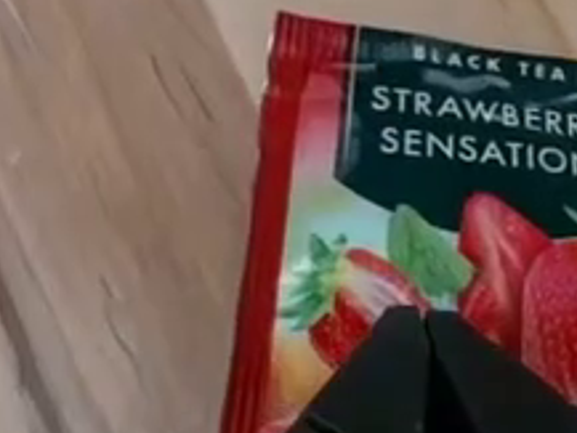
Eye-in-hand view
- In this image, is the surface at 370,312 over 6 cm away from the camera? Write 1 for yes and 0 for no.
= 1
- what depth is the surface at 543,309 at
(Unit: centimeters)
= 11.9
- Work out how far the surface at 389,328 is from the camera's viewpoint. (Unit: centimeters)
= 9.9
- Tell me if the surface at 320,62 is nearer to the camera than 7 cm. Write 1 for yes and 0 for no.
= 0
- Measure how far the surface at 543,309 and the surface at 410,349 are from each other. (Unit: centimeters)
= 3.5
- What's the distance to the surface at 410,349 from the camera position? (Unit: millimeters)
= 92
